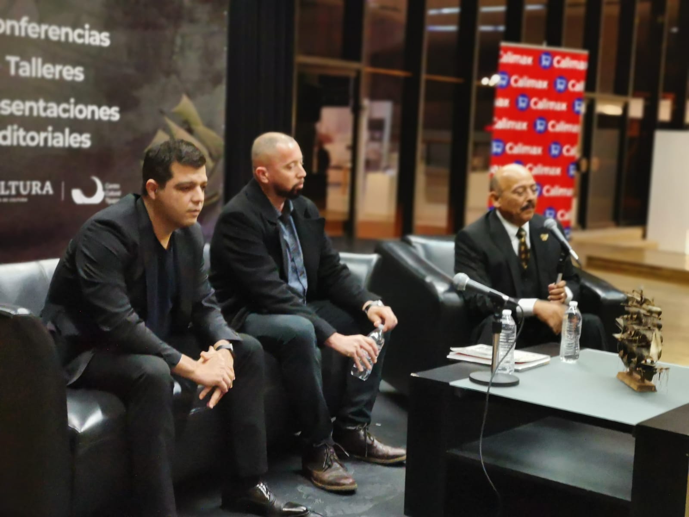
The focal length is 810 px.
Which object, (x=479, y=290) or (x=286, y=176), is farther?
(x=286, y=176)

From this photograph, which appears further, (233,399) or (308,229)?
(308,229)

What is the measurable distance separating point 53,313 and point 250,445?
74 centimetres

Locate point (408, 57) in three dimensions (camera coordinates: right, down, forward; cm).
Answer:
(68, -216, 877)

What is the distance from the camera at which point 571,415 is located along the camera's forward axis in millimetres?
2320

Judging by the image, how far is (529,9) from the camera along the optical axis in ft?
33.4

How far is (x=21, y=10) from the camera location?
14.2 ft

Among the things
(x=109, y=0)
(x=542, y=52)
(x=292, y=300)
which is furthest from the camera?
(x=542, y=52)

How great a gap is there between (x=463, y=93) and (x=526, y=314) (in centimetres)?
626

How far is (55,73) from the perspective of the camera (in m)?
4.56

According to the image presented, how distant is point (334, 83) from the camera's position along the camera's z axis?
7969 mm

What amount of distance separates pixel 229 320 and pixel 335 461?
0.68 m

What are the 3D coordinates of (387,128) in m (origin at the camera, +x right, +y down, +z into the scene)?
(0.47, -1.41, 8.87)

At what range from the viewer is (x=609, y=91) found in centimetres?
1170

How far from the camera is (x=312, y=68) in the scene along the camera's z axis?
25.3 ft

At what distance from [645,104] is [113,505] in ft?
35.9

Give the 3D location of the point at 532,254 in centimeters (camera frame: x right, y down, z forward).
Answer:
(88, -2, 379)

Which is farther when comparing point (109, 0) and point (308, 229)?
point (109, 0)

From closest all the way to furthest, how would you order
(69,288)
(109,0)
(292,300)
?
(69,288) < (292,300) < (109,0)

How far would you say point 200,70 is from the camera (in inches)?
209

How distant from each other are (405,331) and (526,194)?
2.75 feet

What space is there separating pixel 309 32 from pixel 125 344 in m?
5.95

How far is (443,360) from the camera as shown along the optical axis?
3.61 m
